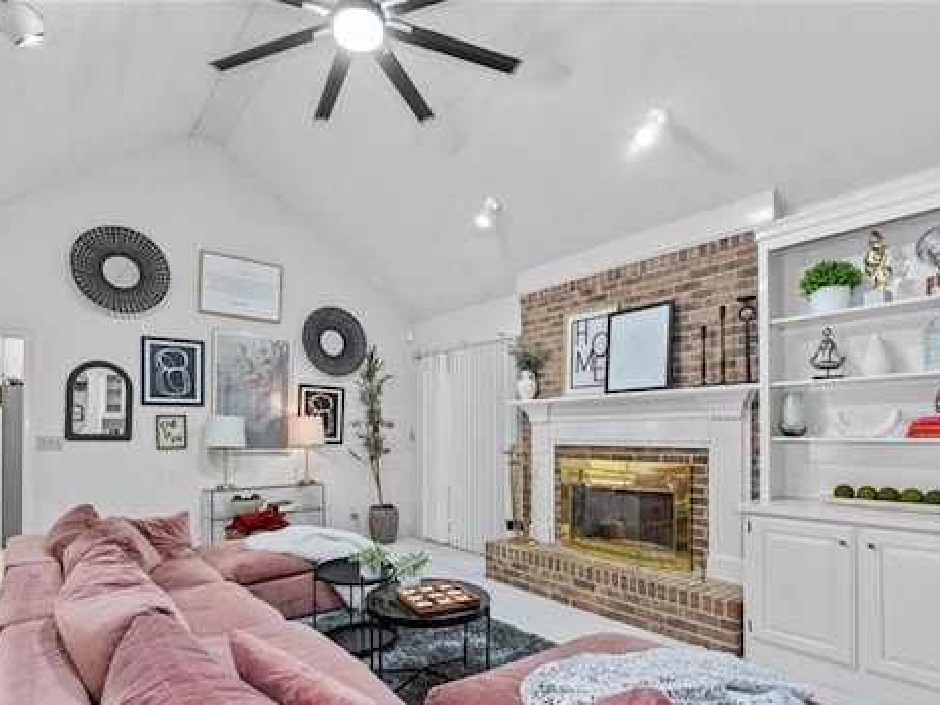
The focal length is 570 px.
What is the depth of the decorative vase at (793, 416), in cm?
330.0
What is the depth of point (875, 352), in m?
3.008
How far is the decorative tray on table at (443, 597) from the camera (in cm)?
266.4
